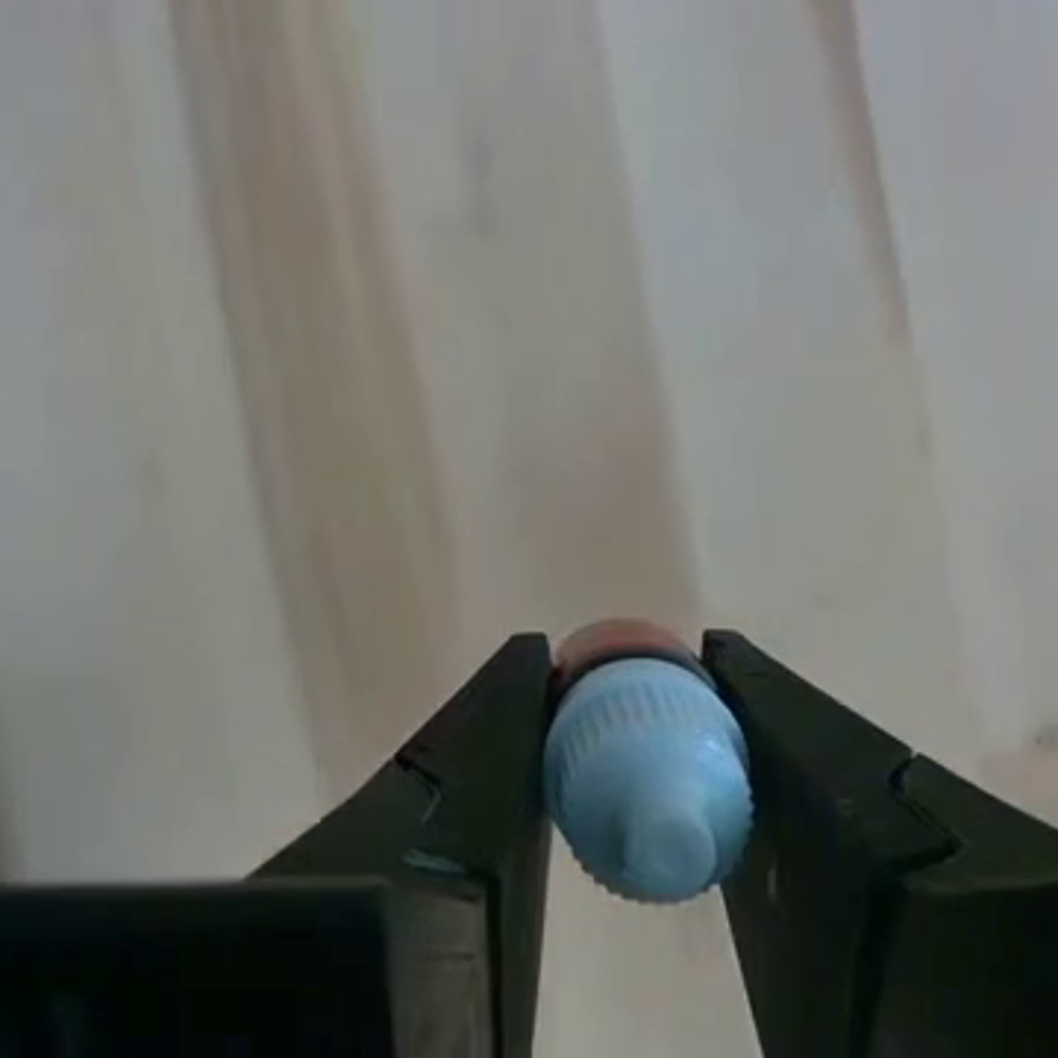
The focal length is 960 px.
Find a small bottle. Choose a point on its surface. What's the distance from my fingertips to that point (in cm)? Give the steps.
Where the fingertips would meet: at (645, 686), depth ≈ 10.9 cm
Small bottle: at (645, 750), depth ≈ 7.2 cm
Forward = object depth − fingertip depth = 7.2 − 10.9 = -3.7 cm
Right of the fingertips ≈ -0.4 cm
Down from the fingertips ≈ -0.1 cm
Distance = √(forward² + right² + down²) = √((-3.7)² + (-0.4)² + (-0.1)²) = 3.7 cm
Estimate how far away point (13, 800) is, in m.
0.179
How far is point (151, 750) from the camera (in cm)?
17.8
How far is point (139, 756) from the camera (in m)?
0.179
